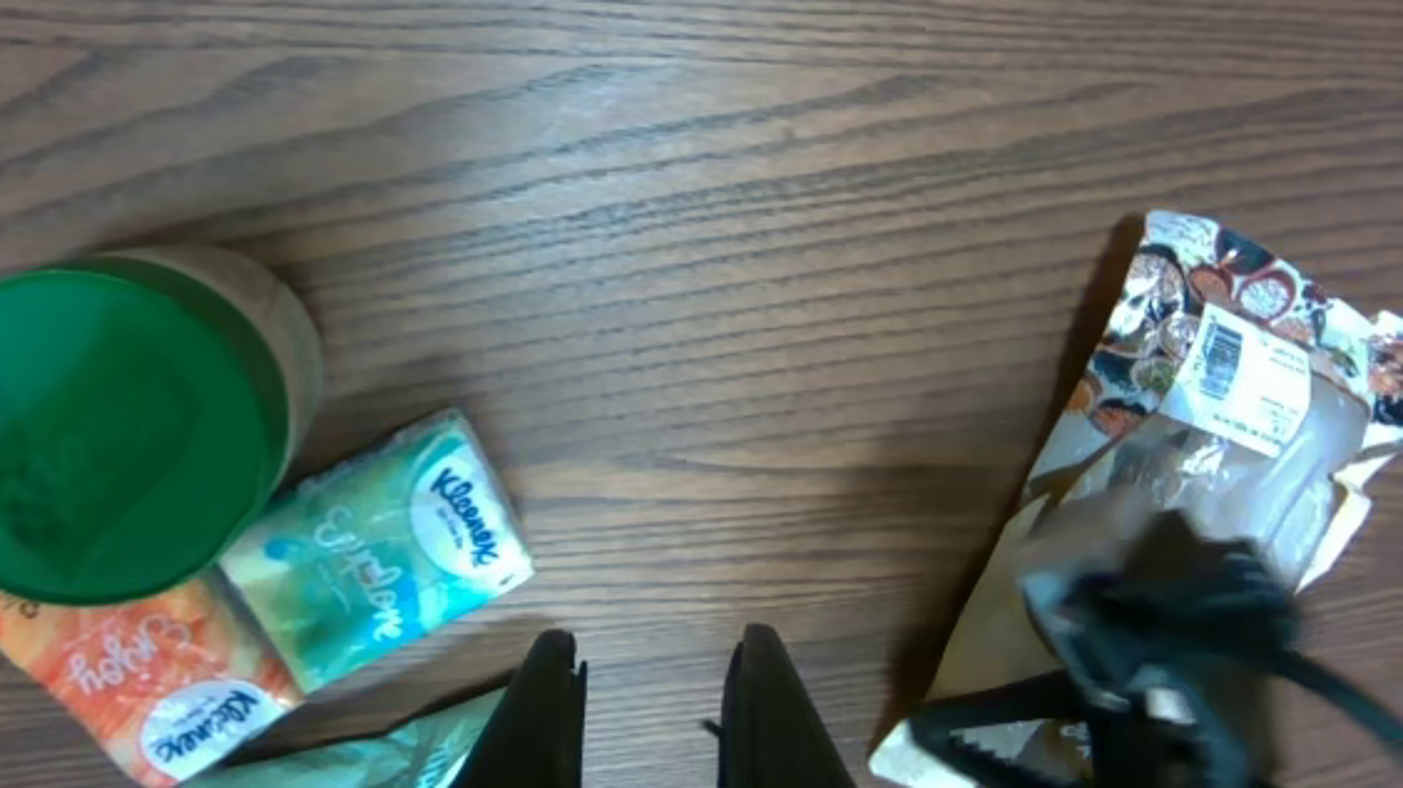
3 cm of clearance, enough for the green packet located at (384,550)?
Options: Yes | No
No
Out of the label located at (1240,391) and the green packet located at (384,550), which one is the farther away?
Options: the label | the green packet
the label
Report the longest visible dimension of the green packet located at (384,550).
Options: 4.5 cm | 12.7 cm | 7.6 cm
7.6 cm
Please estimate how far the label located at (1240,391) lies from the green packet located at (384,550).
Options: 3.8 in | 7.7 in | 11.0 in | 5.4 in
11.0 in
